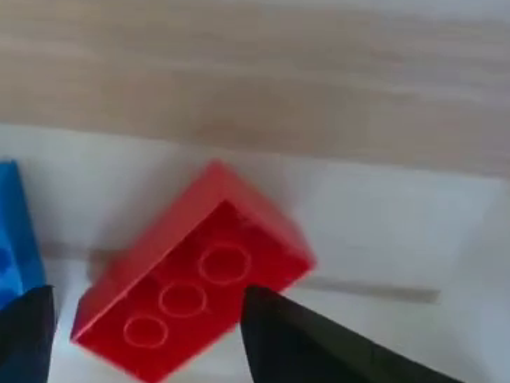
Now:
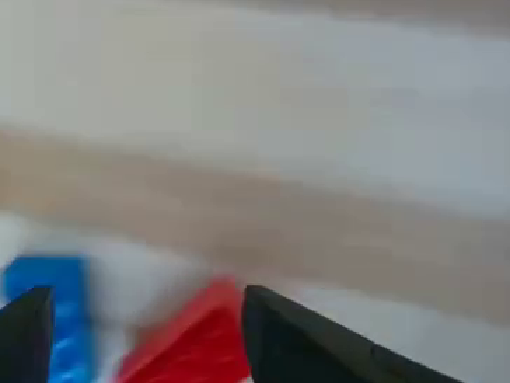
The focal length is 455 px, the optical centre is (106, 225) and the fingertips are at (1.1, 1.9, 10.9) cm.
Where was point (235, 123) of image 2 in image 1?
out of view
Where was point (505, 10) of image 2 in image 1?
out of view
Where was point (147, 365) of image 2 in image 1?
[120, 301]
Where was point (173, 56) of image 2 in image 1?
out of view
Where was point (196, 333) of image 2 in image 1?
[186, 249]
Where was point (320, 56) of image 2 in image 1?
out of view
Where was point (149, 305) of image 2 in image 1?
[114, 216]
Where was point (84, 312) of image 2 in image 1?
[25, 239]
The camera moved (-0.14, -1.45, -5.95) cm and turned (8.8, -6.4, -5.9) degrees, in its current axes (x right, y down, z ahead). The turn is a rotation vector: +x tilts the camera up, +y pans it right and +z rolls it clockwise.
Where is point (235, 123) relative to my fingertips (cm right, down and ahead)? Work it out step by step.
Match in image 1: out of view, so can't triangulate
Depth by eye ≈ 15.7 cm
Right of the camera = (x - centre x) * depth / focal length = (235 - 106) * 15.7 / 455 = 4.5 cm
Down from the camera = (y - centre y) * depth / focal length = (123 - 225) * 15.7 / 455 = -3.5 cm
From the fingertips = (right, down, depth) - fingertips = (4.5, -3.5, 15.7) - (1.1, 1.9, 10.9) = (3.4, -5.4, 4.8) cm
Between the fingers? no
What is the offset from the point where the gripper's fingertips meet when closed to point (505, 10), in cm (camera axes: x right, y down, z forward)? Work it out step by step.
Match in image 1: out of view, so can't triangulate
Depth by eye ≈ 12.5 cm
Right of the camera ≈ 11.1 cm
Down from the camera ≈ -6.0 cm
From the fingertips = (right, down, depth) - fingertips = (11.1, -6.0, 12.5) - (1.1, 1.9, 10.9) = (10.0, -7.9, 1.6) cm
Between the fingers? no
